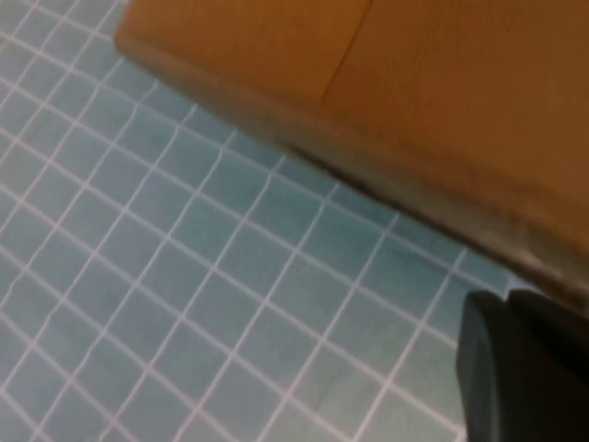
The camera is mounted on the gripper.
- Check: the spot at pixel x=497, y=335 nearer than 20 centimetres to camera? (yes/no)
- Yes.
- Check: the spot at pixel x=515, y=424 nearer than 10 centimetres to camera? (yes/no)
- Yes.
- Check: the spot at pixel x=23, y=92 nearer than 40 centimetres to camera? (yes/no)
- No.
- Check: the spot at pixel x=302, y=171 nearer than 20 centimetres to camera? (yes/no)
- No.
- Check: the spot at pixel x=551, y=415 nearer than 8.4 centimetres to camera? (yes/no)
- Yes.
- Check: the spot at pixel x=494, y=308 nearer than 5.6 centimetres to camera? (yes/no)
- No.
